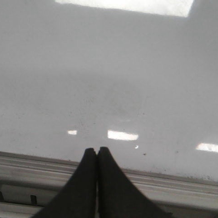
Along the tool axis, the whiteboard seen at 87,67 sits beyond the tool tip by 0.062 meters.
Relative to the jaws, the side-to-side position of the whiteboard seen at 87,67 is 0.007 meters to the left.
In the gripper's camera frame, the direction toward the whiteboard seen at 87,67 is up.
